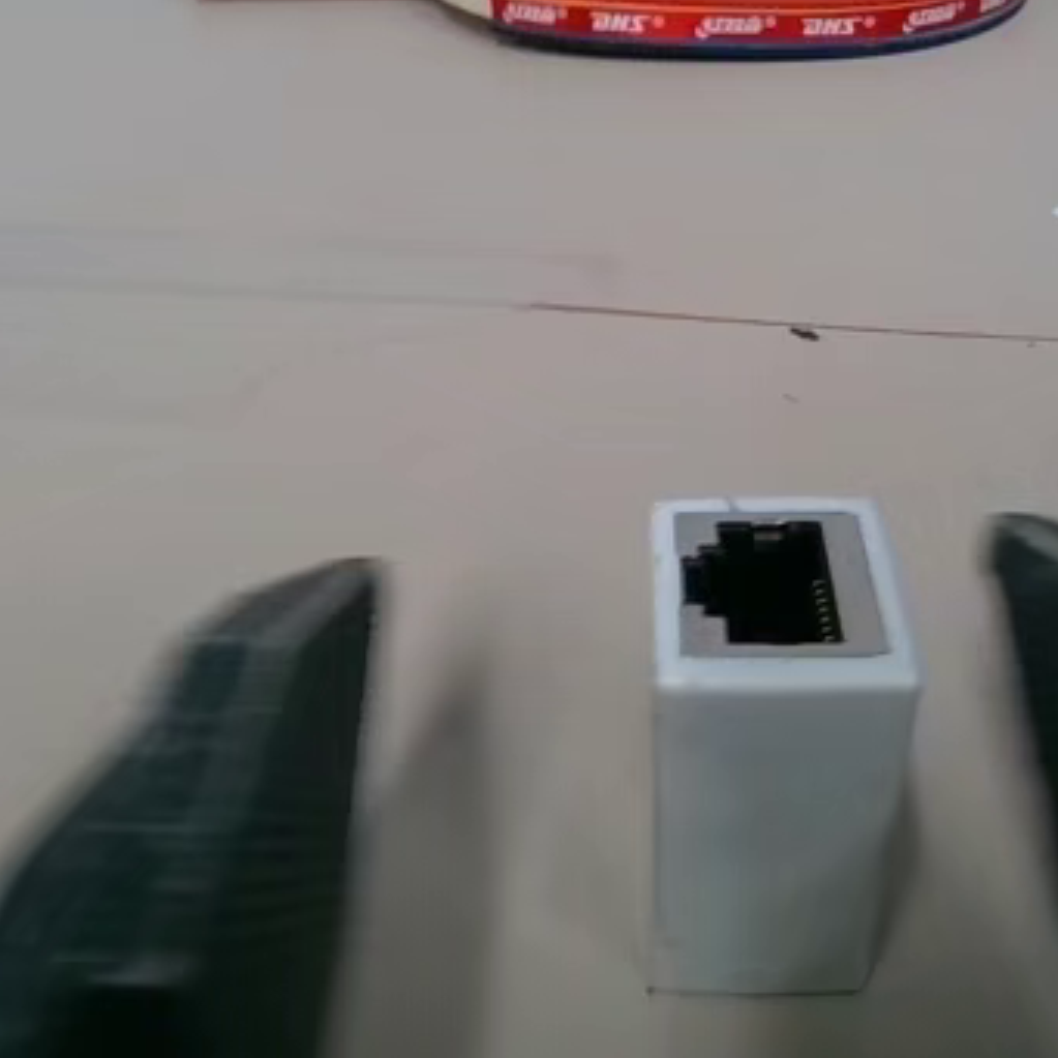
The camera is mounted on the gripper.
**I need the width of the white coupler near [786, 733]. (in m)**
About 0.016 m.

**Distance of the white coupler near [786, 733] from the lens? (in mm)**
About 78 mm.

